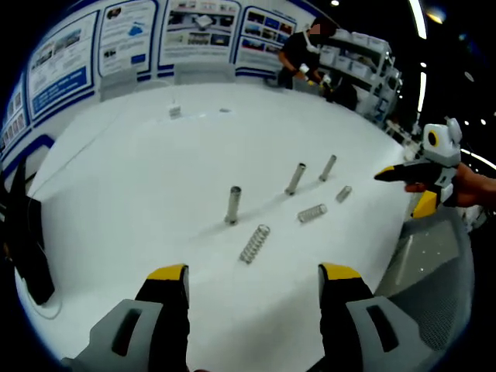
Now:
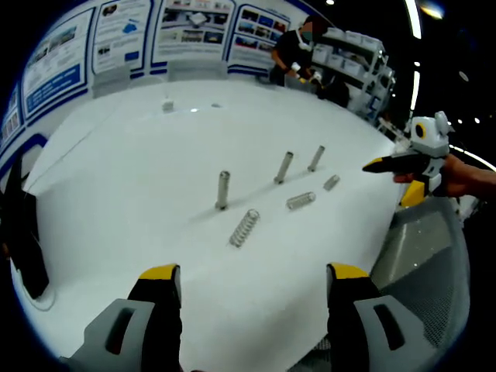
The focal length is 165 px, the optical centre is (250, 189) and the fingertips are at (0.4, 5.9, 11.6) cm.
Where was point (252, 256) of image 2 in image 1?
[262, 272]
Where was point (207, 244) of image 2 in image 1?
[216, 260]
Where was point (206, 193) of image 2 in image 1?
[215, 206]
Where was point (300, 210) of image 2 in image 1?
[311, 223]
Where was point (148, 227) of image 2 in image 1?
[155, 240]
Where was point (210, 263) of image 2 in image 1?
[220, 280]
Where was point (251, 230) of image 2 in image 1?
[261, 245]
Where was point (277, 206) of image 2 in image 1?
[288, 219]
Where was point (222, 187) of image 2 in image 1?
[233, 202]
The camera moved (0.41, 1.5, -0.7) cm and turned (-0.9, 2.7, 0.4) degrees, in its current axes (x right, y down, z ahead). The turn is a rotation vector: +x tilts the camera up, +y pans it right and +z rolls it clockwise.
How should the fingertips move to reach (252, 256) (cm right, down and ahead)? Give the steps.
Same point in image 1: (262, 272)
Lens distortion: too large to triangulate
Depth by eye ≈ 17.9 cm
Right of the camera ≈ 0.2 cm
Down from the camera ≈ 7.6 cm
From the fingertips = (right, down, depth) - fingertips = (0.2, 7.6, 17.9) - (0.4, 5.9, 11.6) = (-0.2, 1.7, 6.3) cm
Is that point where the fingertips would close? no
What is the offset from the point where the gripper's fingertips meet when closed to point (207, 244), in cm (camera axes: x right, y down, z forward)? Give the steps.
Same point in image 1: (216, 260)
Lens distortion: too large to triangulate
Depth by eye ≈ 17.8 cm
Right of the camera ≈ -5.0 cm
Down from the camera ≈ 6.3 cm
From the fingertips = (right, down, depth) - fingertips = (-5.0, 6.3, 17.8) - (0.4, 5.9, 11.6) = (-5.4, 0.4, 6.2) cm
Is that point where the fingertips would close? no
